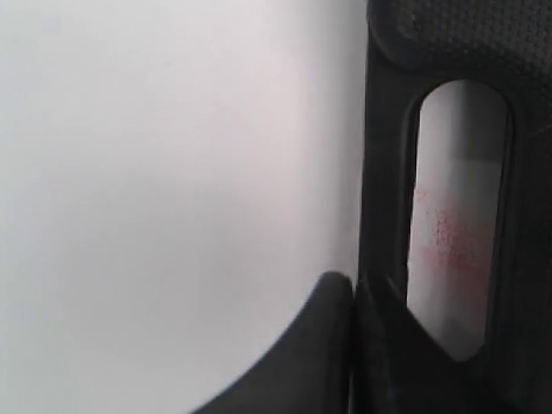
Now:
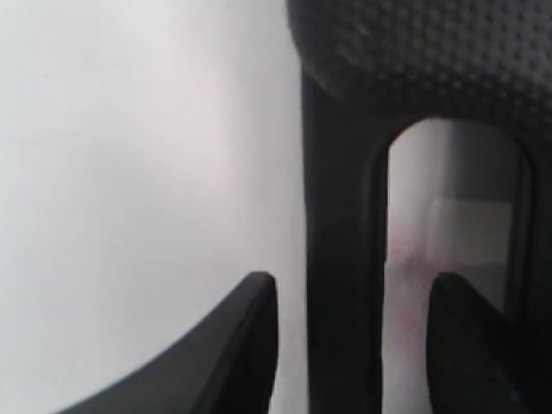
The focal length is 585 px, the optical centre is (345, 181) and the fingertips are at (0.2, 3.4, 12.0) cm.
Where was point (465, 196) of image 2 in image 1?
[471, 158]
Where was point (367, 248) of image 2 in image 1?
[403, 175]
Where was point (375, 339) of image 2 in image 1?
[405, 251]
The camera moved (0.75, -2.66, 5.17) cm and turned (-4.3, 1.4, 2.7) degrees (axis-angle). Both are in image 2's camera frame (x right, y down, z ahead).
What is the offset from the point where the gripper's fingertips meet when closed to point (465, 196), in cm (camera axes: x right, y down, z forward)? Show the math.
Match in image 1: (471, 158)
Lens distortion: small
With the camera's turn undone = (471, 158) rotated by (4.3, -1.4, -2.7) degrees = (455, 108)
Disparity in y = 108 - 196 = -88 px
Pixels from centre = 108 - 181 = -73 px
Depth = (focal length · move down - pixels from centre · move ahead) / disparity = (585 · (-2.66) - (-73) · 5.17) / (-88) = (-1556.1 - (-377.41)) / (-88) = -1178.69 / (-88) = 13.4 cm
Right of the camera = (x - centre x) · depth / focal length = (465 - 345) · 13.4 / 585 = 2.7 cm
Down from the camera = (y - centre y) · depth / focal length = (196 - 181) · 13.4 / 585 = 0.3 cm
Offset = (right, down, depth) - fingertips = (2.7, 0.3, 13.4) - (0.2, 3.4, 12.0) = (2.5, -3.1, 1.4) cm
If I closed now, would that point be between the fingertips? no
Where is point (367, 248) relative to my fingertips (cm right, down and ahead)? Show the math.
Match in image 1: (403, 175)
Lens distortion: small
With the camera's turn undone = (403, 175) rotated by (4.3, -1.4, -2.7) degrees = (387, 129)
Disparity in y = 129 - 248 = -119 px
Pixels from centre = 129 - 181 = -52 px
Depth = (focal length · move down - pixels from centre · move ahead) / disparity = (585 · (-2.66) - (-52) · 5.17) / (-119) = (-1556.1 - (-268.84)) / (-119) = -1287.26 / (-119) = 10.8 cm
Right of the camera = (x - centre x) · depth / focal length = (367 - 345) · 10.8 / 585 = 0.4 cm
Down from the camera = (y - centre y) · depth / focal length = (248 - 181) · 10.8 / 585 = 1.2 cm
Offset = (right, down, depth) - fingertips = (0.4, 1.2, 10.8) - (0.2, 3.4, 12.0) = (0.2, -2.2, -1.2) cm
If I closed now, would that point be between the fingertips? no
